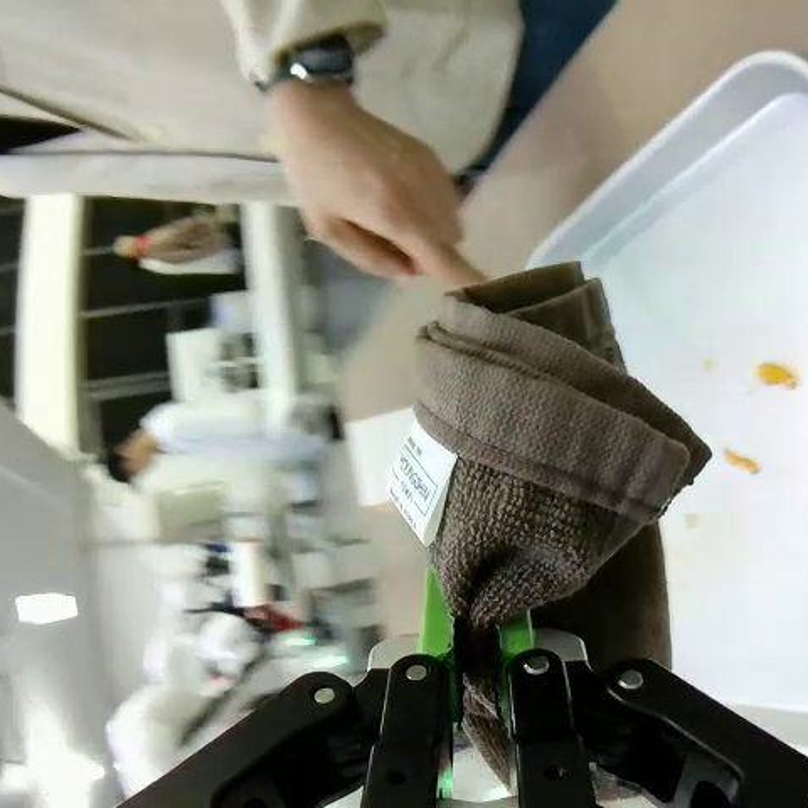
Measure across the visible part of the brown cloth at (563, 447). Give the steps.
Actual span ≈ 8.7 cm
Edge pixels: (545, 268), (584, 641)
Span in the image = √((584 - 545)² + (641 - 268)²) = 375 px
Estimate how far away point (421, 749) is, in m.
0.082
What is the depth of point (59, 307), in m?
4.814
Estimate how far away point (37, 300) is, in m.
4.720
